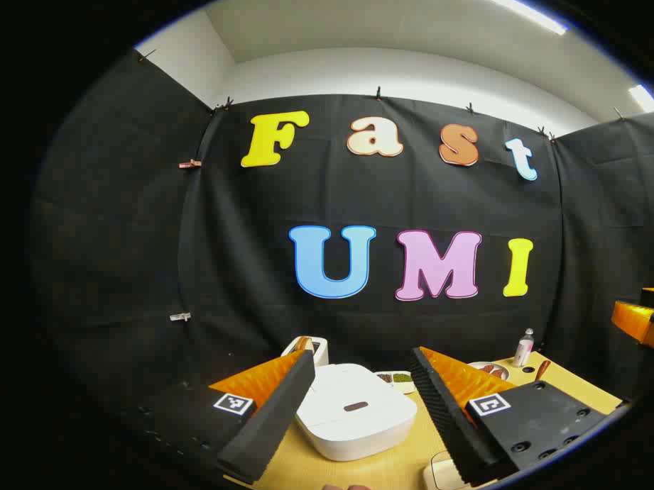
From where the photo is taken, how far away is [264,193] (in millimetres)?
894

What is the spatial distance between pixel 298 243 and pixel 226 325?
20.82 inches

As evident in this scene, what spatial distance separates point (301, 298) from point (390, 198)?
558 mm

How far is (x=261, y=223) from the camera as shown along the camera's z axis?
889 millimetres

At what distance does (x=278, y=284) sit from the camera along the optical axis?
0.867 m

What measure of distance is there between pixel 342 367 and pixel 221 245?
70.7 centimetres

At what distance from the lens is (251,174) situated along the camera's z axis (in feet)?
2.979

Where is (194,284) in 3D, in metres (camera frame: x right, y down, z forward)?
(-0.582, 0.189, 0.856)

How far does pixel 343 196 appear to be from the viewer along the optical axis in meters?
0.854

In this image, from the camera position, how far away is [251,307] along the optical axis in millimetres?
874

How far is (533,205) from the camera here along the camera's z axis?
72.8 cm

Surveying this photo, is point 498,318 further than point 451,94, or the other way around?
point 451,94

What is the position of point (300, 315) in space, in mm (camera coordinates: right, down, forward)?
(-109, 311, 851)

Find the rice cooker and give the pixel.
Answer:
(353, 419)

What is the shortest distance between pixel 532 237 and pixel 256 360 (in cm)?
141.7

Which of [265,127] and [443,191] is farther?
[265,127]

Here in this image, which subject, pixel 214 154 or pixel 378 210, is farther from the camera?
pixel 214 154

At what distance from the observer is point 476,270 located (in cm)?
76.2
